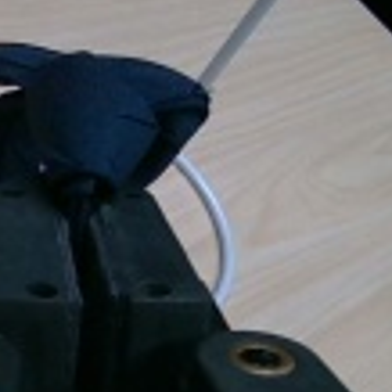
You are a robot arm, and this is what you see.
<question>how far between pixel (x=217, y=145) and the dark blue cloth strap at pixel (x=95, y=113)
(a) 62.9 cm (b) 119.0 cm (c) 224.9 cm (d) 33.3 cm</question>
<answer>(d)</answer>
<question>how far between pixel (x=152, y=375) and pixel (x=41, y=390)</question>
<answer>1.2 cm.</answer>
<question>how far between pixel (x=23, y=127) and pixel (x=325, y=163)
(a) 75.4 cm (b) 38.6 cm (c) 147.2 cm</question>
<answer>(b)</answer>
<question>how far between pixel (x=63, y=372) and pixel (x=84, y=210)
(a) 1.7 cm (b) 4.9 cm (c) 2.9 cm</question>
<answer>(c)</answer>
<question>what is distance of the dark blue cloth strap at pixel (x=95, y=113) to the camera
(a) 16.5 cm (b) 8.4 cm (c) 11.7 cm</question>
<answer>(c)</answer>
<question>Range to pixel (x=84, y=210)?
(a) 19.6 cm (b) 10.6 cm</question>
<answer>(b)</answer>
<question>What's the depth of pixel (x=41, y=390) in this frame?
(a) 4.4 cm (b) 8.3 cm (c) 2.3 cm</question>
<answer>(b)</answer>
<question>At what distance from the camera does pixel (x=152, y=375) appear?
(a) 8.4 cm (b) 5.4 cm</question>
<answer>(a)</answer>
